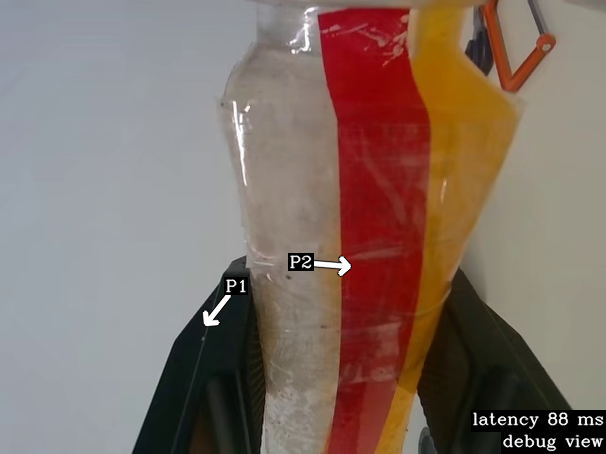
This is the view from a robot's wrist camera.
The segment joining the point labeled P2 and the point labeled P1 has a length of 3 cm.
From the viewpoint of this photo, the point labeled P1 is 7 cm away.
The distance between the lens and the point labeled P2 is 6 cm.
